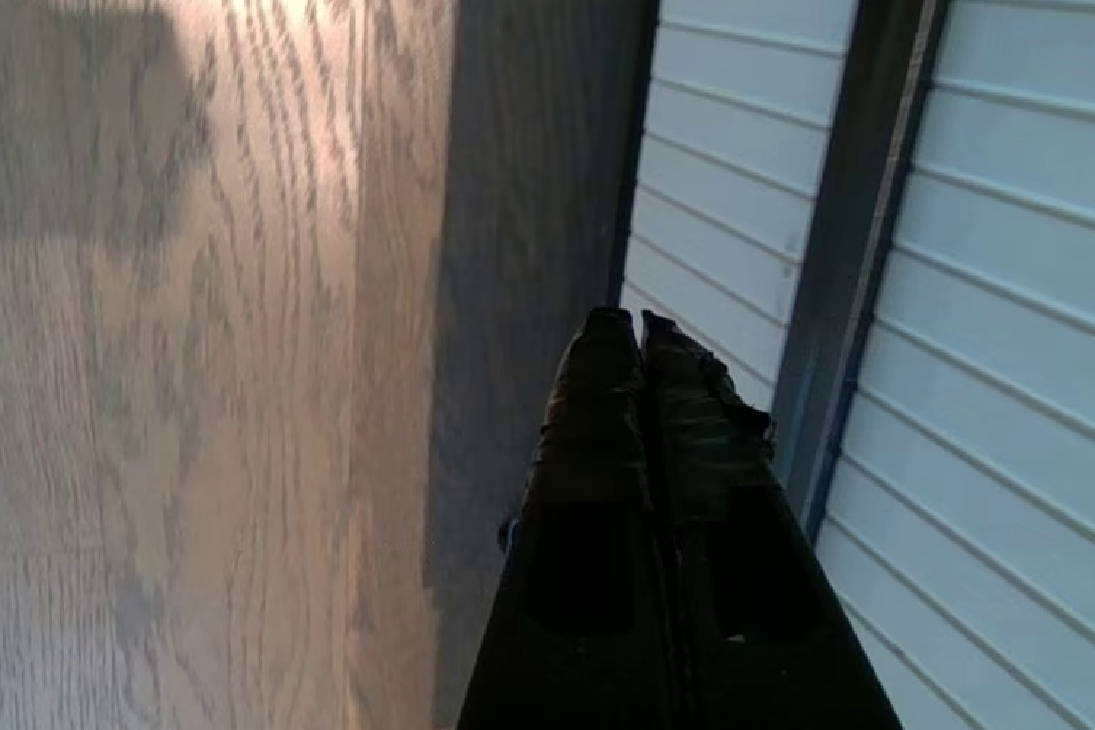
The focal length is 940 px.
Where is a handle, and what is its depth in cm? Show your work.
Pixel: (865, 162)
Edge pixels: (819, 188), (898, 208)
Size in the image = √((898 − 819)² + (208 − 188)²) = 81 px
Actual size ≈ 2.3 cm
Distance from the camera = focal length × actual size / size in the image = 940 × 2.3 / 81 = 26.7 cm
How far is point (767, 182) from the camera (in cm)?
31.1
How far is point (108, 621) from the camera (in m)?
0.51
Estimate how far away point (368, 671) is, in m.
0.60
